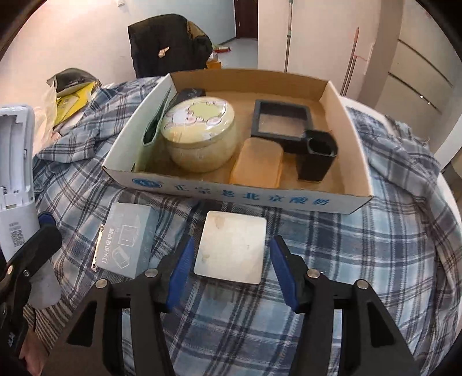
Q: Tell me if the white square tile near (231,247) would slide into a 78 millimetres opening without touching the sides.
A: yes
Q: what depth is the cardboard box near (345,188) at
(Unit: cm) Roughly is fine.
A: It's 15 centimetres away.
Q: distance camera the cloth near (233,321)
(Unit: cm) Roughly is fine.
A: Its depth is about 11 centimetres.
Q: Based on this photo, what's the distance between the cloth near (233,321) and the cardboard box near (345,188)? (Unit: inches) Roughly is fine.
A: About 6 inches apart.
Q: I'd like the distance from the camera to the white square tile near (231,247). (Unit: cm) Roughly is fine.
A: 11 centimetres or so.
